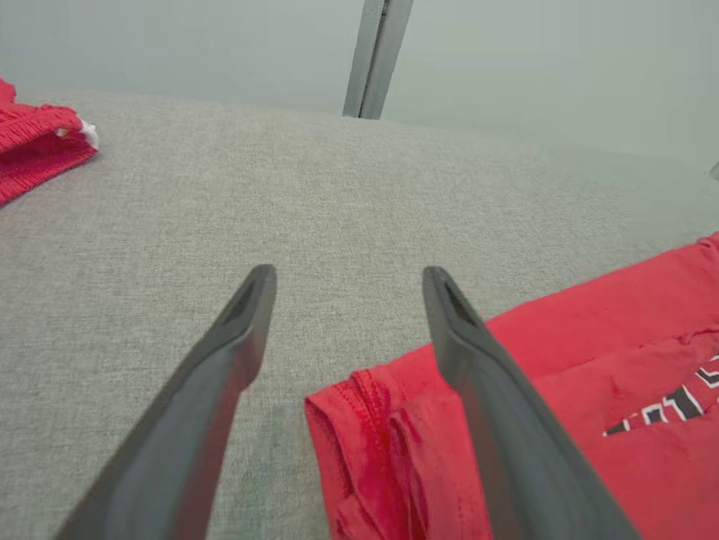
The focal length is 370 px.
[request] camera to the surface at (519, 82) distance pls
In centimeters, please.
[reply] 70.9
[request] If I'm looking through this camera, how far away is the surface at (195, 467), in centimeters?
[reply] 6.0
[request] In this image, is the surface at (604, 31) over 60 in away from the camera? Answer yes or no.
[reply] No
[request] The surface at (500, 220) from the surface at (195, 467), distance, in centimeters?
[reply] 27.6
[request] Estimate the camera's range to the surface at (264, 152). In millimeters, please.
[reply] 285
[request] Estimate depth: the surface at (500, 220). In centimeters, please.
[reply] 28.9
